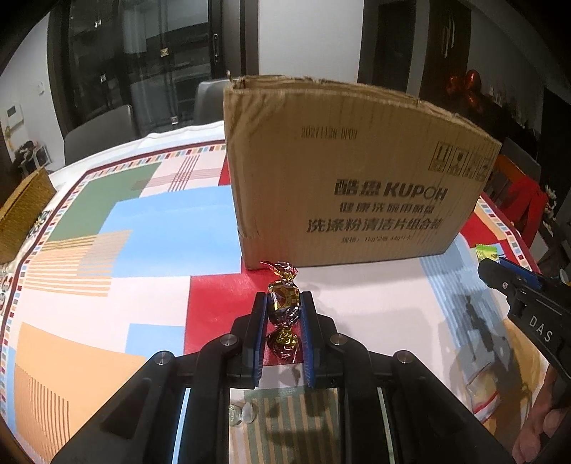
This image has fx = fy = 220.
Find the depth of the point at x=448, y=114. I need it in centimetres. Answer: 16.5
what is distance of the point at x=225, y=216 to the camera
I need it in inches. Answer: 10.1
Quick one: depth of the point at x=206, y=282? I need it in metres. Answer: 0.194
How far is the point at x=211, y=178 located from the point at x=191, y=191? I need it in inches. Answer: 1.6
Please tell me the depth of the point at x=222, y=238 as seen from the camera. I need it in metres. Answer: 0.230
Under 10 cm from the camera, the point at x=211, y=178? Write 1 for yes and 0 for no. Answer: 0
